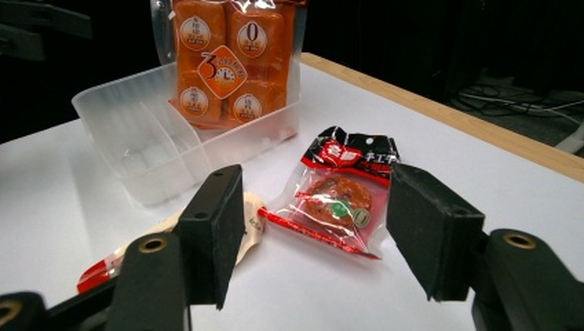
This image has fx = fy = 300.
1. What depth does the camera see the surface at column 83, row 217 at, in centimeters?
about 31.5 cm
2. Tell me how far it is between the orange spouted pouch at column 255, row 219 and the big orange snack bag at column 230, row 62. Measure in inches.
about 7.6 in
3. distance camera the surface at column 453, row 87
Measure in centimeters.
about 161.7 cm
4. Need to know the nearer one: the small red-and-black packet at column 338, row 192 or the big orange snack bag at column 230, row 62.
the small red-and-black packet
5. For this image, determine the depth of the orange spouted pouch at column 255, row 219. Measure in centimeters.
about 27.7 cm
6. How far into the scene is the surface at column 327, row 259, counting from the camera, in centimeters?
about 25.1 cm
